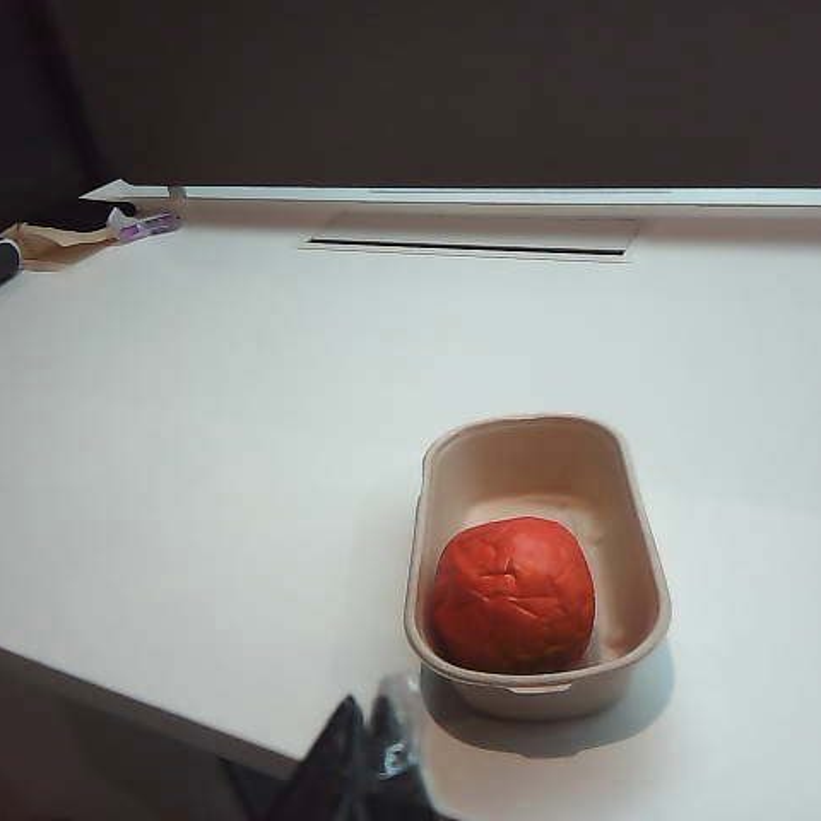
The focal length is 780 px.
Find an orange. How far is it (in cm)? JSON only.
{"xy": [512, 594], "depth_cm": 31.9}
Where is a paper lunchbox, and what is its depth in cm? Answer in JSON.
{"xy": [633, 565], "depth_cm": 37.5}
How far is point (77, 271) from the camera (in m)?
0.934
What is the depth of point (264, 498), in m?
0.508
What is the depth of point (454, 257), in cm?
81.5
